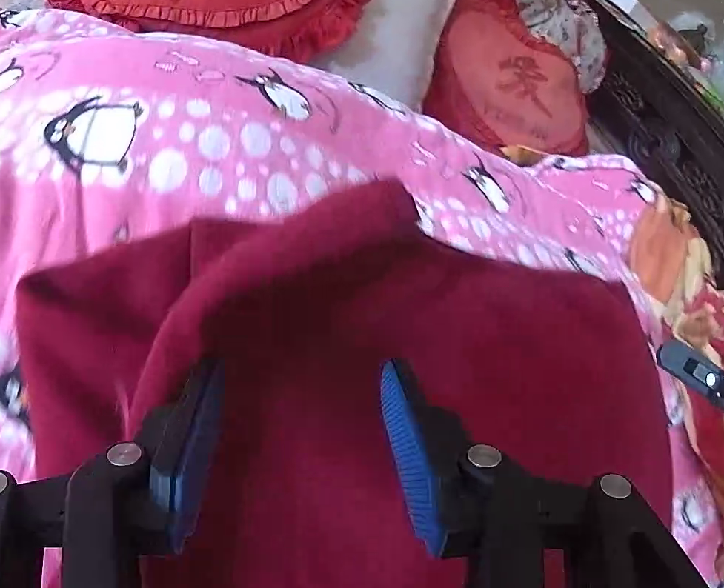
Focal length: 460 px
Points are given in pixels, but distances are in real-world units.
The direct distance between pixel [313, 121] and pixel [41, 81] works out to 17.6 centimetres.
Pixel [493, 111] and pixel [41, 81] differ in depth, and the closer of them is pixel [41, 81].
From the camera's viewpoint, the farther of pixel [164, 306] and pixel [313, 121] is pixel [313, 121].
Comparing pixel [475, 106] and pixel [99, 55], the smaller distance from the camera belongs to pixel [99, 55].
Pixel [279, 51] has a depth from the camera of 49.5 centimetres.
